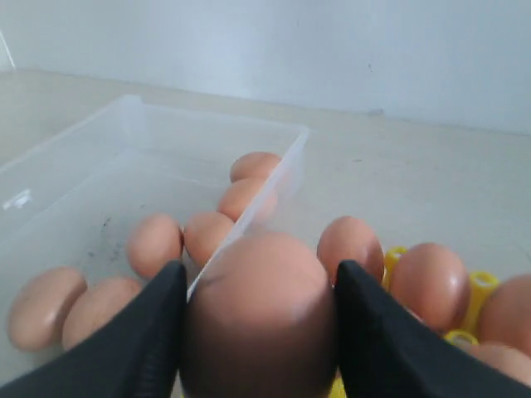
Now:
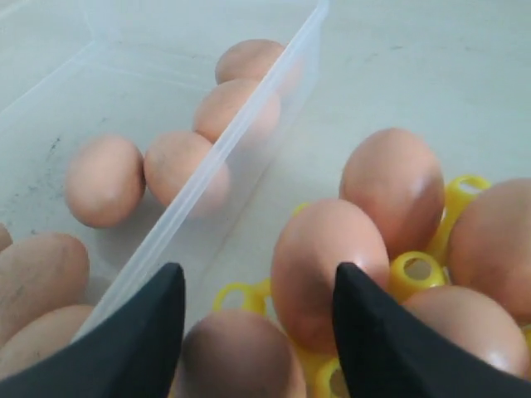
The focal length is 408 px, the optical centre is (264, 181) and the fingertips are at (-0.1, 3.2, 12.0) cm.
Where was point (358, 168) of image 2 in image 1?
[326, 241]
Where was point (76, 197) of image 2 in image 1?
[137, 257]
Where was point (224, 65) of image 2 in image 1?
[237, 169]
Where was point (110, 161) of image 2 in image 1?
[162, 231]
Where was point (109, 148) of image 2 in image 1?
[160, 222]
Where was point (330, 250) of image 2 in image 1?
[317, 283]
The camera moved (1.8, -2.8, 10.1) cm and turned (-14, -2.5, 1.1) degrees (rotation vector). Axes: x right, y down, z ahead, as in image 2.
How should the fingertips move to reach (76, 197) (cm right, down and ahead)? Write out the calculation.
Same point in image 1: (137, 257)
Lens distortion: small
Corrected for the turn = (137, 257) rotated by (14, 2.5, -1.1) degrees = (159, 158)
Parallax in x = 159 - 76 = 83 px
Pixels from centre = 159 - 264 = -105 px
Depth = (focal length * move right - pixels from centre * move ahead) / parallax = (408 * 1.8 - (-105) * 10.1) / 83 = (734.4 - (-1060.5)) / 83 = 1794.9 / 83 = 21.6 cm
Right of the camera: about -9.8 cm
Down from the camera: about 0.9 cm
Offset = (right, down, depth) - fingertips = (-9.8, 0.9, 21.6) - (-0.1, 3.2, 12.0) = (-9.7, -2.3, 9.6) cm
Between the fingers? no
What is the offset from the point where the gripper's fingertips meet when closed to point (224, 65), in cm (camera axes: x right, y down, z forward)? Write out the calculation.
Same point in image 1: (237, 169)
Lens distortion: small
Corrected for the turn = (237, 169) rotated by (14, 2.5, -1.1) degrees = (253, 67)
Parallax in x = 253 - 224 = 29 px
Pixels from centre = 253 - 264 = -11 px
Depth = (focal length * move right - pixels from centre * move ahead) / parallax = (408 * 1.8 - (-11) * 10.1) / 29 = (734.4 - (-111.1)) / 29 = 845.5 / 29 = 29.2 cm
Right of the camera = (x - centre x) * depth / focal length = (224 - 264) * 29.2 / 408 = -2.9 cm
Down from the camera = (y - centre y) * depth / focal length = (65 - 181) * 29.2 / 408 = -8.3 cm
Offset = (right, down, depth) - fingertips = (-2.9, -8.3, 29.2) - (-0.1, 3.2, 12.0) = (-2.8, -11.5, 17.2) cm
Between the fingers? no
